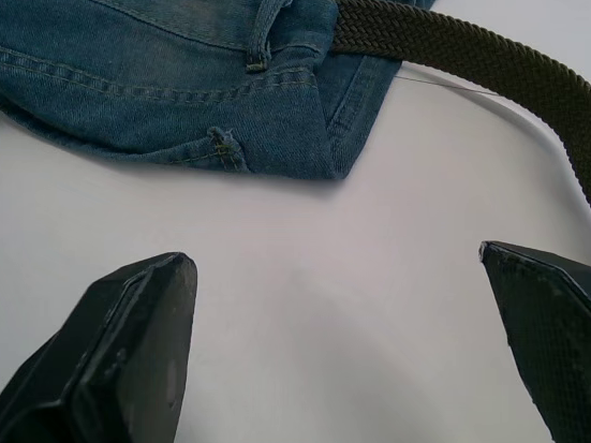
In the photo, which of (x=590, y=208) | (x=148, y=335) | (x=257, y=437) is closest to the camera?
(x=148, y=335)

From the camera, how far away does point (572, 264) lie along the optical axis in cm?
7.4

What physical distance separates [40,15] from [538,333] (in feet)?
0.788

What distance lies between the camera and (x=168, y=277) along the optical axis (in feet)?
0.268

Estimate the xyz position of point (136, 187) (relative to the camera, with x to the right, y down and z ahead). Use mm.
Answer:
(-67, -15, 179)

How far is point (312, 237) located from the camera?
0.534 feet

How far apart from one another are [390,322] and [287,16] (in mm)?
153

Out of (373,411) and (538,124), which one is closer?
(373,411)

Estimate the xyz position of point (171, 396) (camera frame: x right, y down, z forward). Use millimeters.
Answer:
(-23, 32, 77)

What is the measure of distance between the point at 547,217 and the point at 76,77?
21.3cm

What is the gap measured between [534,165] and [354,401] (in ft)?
0.425

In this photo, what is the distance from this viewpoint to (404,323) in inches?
5.46

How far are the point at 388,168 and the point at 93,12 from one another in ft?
0.524

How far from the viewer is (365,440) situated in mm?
120

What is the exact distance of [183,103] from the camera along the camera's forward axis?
0.617ft

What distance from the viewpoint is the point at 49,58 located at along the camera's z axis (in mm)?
198

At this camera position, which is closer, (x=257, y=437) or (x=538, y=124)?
(x=257, y=437)

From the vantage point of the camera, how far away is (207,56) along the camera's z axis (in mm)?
202

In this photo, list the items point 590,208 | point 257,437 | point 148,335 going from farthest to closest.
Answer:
point 590,208 → point 257,437 → point 148,335

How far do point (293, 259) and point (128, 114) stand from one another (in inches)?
3.96

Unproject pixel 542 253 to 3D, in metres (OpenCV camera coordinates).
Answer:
(0.050, 0.006, 0.083)

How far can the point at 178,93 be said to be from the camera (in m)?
0.191
